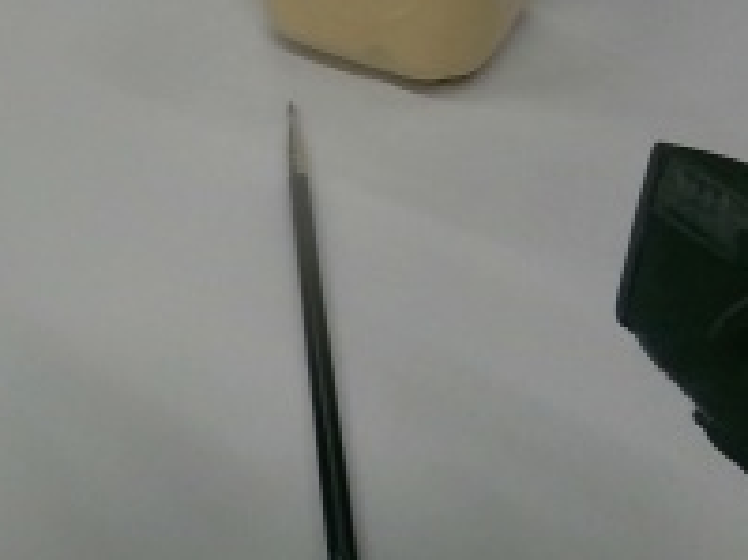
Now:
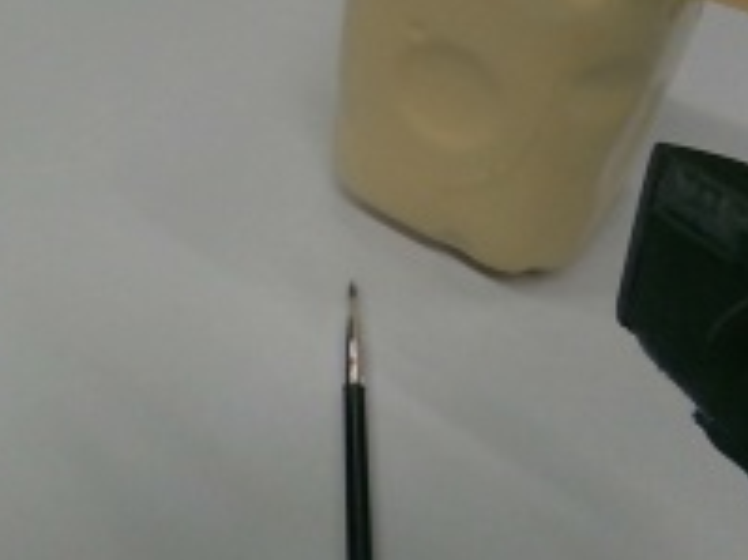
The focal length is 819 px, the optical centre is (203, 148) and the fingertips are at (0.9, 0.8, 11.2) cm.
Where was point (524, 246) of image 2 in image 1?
[439, 51]
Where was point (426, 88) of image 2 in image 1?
out of view
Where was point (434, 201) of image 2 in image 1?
[355, 20]
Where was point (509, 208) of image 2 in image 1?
[422, 13]
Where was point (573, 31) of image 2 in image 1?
out of view
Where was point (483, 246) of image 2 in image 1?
[403, 58]
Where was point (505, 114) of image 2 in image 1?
out of view
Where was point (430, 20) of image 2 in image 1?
out of view
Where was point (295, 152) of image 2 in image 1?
[231, 15]
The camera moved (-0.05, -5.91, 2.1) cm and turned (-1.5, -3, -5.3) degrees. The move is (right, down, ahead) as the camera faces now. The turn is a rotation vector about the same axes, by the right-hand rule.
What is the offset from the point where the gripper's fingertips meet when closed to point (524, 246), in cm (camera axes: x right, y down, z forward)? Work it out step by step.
In image 1: (439, 51)
Lens distortion: small
Without the rotation = (439, 51) rotated by (1.5, 3, 5.3) degrees = (496, 52)
Parallax in y = 52 − 246 = -194 px
Pixels from centre = 52 − 148 = -96 px
Depth = (focal length × move down − pixels from centre × move ahead) / parallax = (819 × (-5.91) − (-96) × 2.1) / (-194) = (-4840.29 − (-201.6)) / (-194) = -4638.69 / (-194) = 23.9 cm
Right of the camera = (x − centre x) × depth / focal length = (524 − 203) × 23.9 / 819 = 9.4 cm
Down from the camera = (y − centre y) × depth / focal length = (246 − 148) × 23.9 / 819 = 2.9 cm
Offset = (right, down, depth) − fingertips = (9.4, 2.9, 23.9) − (0.9, 0.8, 11.2) = (8.5, 2.1, 12.7) cm
Between the fingers? no
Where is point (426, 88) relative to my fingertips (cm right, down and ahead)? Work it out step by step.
In image 1: out of view, so can't triangulate
Depth by eye ≈ 22.2 cm
Right of the camera = (x − centre x) × depth / focal length = (426 − 203) × 22.2 / 819 = 6.0 cm
Down from the camera = (y − centre y) × depth / focal length = (88 − 148) × 22.2 / 819 = -1.6 cm
Offset = (right, down, depth) − fingertips = (6.0, -1.6, 22.2) − (0.9, 0.8, 11.2) = (5.1, -2.4, 11.0) cm
Between the fingers? no
